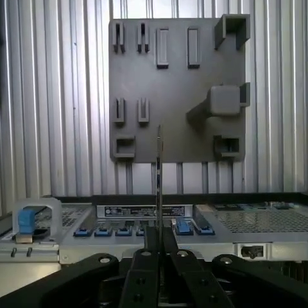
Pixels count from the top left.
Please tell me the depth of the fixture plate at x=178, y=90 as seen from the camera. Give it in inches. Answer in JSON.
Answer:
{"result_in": 15.1}
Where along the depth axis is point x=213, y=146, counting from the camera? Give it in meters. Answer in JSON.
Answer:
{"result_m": 0.391}
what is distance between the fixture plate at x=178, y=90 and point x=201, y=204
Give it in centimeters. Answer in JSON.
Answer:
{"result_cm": 17.5}
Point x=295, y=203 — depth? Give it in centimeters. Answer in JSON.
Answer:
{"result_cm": 38.1}
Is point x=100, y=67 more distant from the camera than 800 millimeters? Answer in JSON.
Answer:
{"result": false}
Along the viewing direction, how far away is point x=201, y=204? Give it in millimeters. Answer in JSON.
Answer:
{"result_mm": 380}
